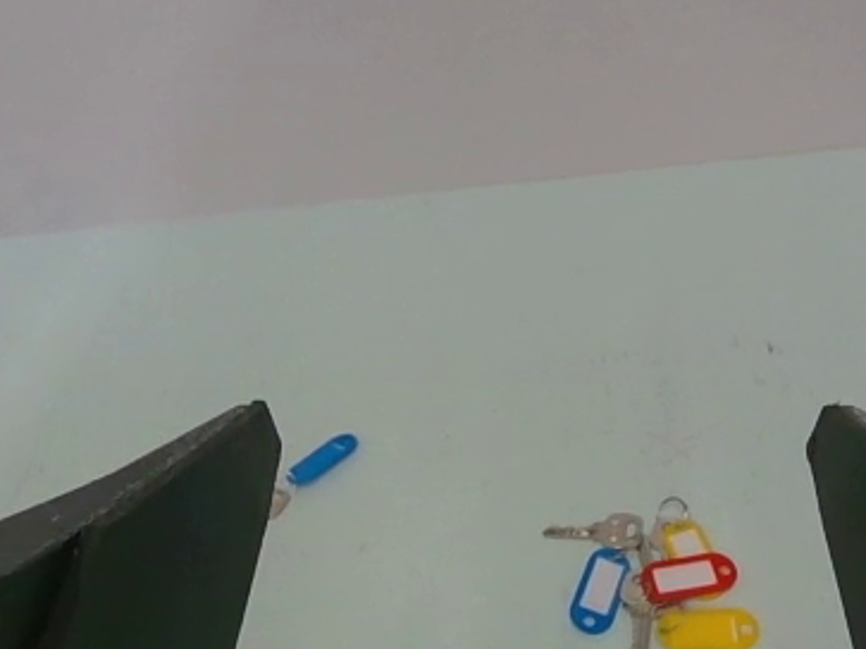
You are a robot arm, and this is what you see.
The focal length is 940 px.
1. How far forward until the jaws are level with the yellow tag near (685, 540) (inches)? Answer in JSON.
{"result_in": 5.3}
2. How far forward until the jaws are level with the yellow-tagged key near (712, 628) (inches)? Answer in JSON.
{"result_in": 3.3}
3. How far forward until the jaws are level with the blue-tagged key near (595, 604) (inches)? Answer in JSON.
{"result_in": 3.9}
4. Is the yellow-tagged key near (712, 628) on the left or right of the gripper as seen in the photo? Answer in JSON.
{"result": "right"}
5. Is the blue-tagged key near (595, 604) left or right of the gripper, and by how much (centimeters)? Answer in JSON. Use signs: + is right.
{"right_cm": 2.4}
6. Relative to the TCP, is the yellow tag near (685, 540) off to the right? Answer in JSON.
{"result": true}
